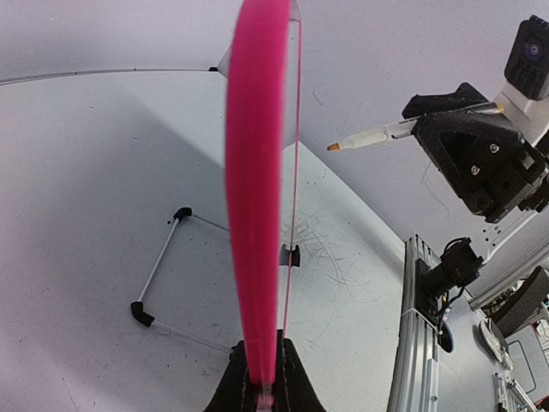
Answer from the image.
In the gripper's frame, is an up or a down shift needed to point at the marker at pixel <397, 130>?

up

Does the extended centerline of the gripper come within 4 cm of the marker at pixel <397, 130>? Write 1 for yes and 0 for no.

0

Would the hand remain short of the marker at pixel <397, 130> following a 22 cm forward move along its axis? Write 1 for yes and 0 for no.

0

